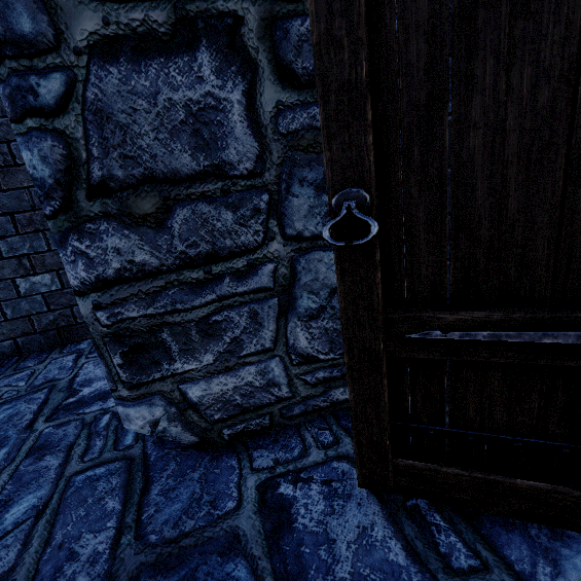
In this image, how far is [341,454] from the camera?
143cm

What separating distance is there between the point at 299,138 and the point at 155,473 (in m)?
1.60

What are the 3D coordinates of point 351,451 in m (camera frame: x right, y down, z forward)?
(0.27, 0.72, 1.44)

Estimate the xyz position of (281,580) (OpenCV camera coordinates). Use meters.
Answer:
(-0.03, 0.90, 0.98)

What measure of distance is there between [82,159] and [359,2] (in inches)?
37.5

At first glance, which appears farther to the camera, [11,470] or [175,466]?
[11,470]

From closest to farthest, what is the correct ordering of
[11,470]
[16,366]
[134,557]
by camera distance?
[134,557] < [11,470] < [16,366]

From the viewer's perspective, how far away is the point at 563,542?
3.21 feet

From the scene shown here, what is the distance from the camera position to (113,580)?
1047 millimetres

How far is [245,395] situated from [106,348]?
2.06 ft

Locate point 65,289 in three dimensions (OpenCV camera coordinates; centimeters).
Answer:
(-221, 0, 320)

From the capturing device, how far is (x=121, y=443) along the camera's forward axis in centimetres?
171

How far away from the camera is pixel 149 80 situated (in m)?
1.14

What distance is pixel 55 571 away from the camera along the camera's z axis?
110 cm

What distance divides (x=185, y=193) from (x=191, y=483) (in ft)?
3.97

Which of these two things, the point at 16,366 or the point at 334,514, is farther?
the point at 16,366

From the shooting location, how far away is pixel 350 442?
1.49 m

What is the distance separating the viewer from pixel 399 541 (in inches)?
41.2

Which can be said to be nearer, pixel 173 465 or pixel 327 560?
pixel 327 560

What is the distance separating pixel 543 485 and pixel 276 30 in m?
1.75

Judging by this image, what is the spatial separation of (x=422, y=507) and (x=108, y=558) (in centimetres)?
113

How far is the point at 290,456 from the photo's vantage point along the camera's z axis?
1.46m

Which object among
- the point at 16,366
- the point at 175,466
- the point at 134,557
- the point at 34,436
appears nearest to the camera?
the point at 134,557
